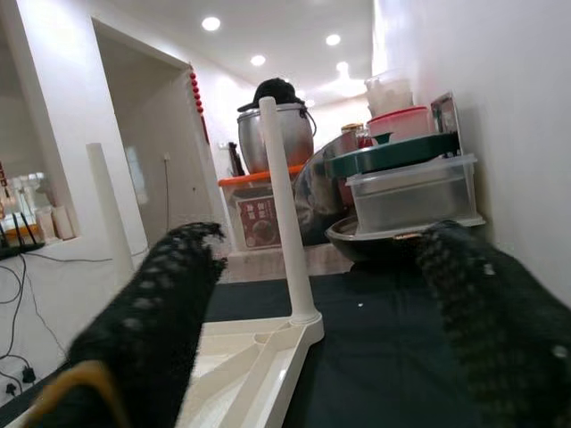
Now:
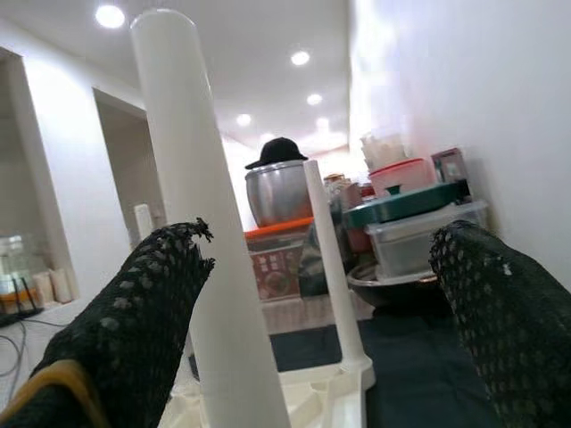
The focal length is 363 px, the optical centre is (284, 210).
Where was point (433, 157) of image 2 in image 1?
[432, 105]
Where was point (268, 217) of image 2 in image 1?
[258, 162]
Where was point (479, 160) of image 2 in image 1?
[473, 108]
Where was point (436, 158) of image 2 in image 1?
[435, 106]
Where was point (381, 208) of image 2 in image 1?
[364, 158]
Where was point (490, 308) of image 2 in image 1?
on the gripper
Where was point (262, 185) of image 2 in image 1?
[254, 128]
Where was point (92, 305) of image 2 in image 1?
on the gripper
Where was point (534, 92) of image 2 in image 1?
[533, 21]
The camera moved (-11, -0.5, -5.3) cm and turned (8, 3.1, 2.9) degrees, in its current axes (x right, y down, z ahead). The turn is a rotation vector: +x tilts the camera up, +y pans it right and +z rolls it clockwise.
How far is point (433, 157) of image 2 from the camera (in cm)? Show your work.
Same point in image 1: (432, 105)
Lens distortion: small
With the camera's turn undone = (432, 105) rotated by (-8, -3.1, -2.9) degrees = (402, 153)
Parallax in x = 402 - 433 = -31 px
Pixels from centre = 402 - 284 = 118 px
Depth = (focal length * move right - pixels from centre * move ahead) / parallax = (363 * (-11) - 118 * (-5.3)) / (-31) = (-3993 - (-625.4)) / (-31) = -3367.6 / (-31) = 108.6 cm
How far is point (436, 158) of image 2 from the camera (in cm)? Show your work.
Same point in image 1: (435, 106)
Lens distortion: small
With the camera's turn undone = (435, 106) rotated by (-8, -3.1, -2.9) degrees = (404, 154)
Parallax in x = 404 - 436 = -32 px
Pixels from centre = 404 - 284 = 120 px
Depth = (focal length * move right - pixels from centre * move ahead) / parallax = (363 * (-11) - 120 * (-5.3)) / (-32) = (-3993 - (-636)) / (-32) = -3357 / (-32) = 104.9 cm
